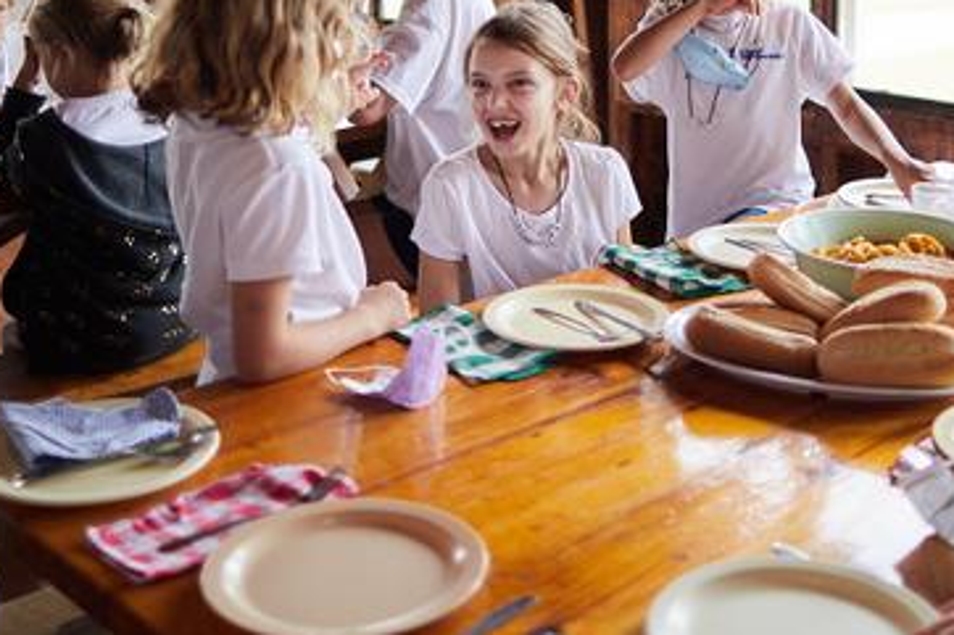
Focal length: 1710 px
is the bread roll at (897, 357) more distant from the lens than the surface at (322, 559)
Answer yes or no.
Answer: yes
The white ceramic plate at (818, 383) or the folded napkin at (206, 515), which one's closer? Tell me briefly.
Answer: Going with the folded napkin.
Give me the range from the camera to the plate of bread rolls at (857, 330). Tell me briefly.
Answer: About 1.67 m.
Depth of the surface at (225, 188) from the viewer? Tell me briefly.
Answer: The depth is 1.89 m.
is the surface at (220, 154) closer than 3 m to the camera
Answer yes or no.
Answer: yes
